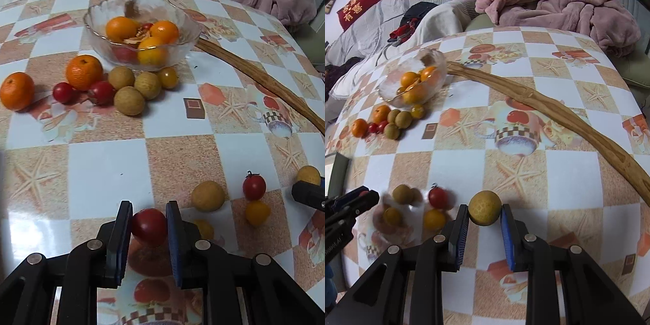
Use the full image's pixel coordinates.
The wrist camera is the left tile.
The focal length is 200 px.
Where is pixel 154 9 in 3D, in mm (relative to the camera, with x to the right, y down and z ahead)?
(-8, -202, 208)

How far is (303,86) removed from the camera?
0.264 m

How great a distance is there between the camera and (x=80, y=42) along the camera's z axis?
20.3 centimetres

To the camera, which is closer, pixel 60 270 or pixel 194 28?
pixel 60 270

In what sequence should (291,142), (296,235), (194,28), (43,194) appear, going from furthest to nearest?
(291,142) > (194,28) > (296,235) > (43,194)

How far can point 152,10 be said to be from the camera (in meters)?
0.209

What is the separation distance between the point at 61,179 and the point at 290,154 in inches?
9.41

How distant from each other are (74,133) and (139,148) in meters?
0.059

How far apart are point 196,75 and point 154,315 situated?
0.240 metres

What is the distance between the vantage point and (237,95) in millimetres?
213

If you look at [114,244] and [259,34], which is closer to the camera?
[114,244]

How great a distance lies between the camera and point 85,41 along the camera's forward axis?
0.670 ft

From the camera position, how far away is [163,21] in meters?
0.191

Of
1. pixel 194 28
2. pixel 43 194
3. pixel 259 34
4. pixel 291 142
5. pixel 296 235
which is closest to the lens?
pixel 43 194

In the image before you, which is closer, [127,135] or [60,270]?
[60,270]

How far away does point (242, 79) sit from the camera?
22.7cm

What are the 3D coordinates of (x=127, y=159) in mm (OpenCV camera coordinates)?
(-29, -2, 160)

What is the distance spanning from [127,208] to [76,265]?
5.1 cm

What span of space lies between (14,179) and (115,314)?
0.447 feet

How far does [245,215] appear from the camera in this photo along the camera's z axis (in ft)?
0.526

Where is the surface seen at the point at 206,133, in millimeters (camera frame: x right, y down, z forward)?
(42, -27, 184)

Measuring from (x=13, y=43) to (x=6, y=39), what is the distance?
26mm

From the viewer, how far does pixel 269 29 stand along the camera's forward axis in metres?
0.318
